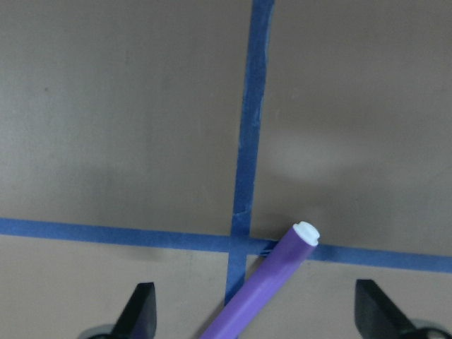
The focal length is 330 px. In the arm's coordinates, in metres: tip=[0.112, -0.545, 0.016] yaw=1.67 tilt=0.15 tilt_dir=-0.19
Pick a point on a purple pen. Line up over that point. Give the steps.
Purple pen: pixel (295, 246)
Going straight down, the gripper lands at: (252, 275)
Error right in the image ~ 0.021 m
Error up in the image ~ 0.019 m
Image right, in the arm's axes = (cos(yaw), sin(yaw)) = (cos(1.67), sin(1.67)) = (-0.099, 0.995)
Image up, in the arm's axes = (-sin(yaw), cos(yaw)) = (-0.995, -0.099)
Move = error right * image right + error up * image up = 0.021 * (-0.099, 0.995) + 0.019 * (-0.995, -0.099) = (-0.021, 0.019) m
Goal = tip + move = (0.112, -0.545) + (-0.021, 0.019) = (0.091, -0.526) m
Length of the move = sqrt((-0.021)**2 + 0.019**2) = 0.028 m
Lined up already (within 0.02 m)? 0.028 >= 0.02, so no
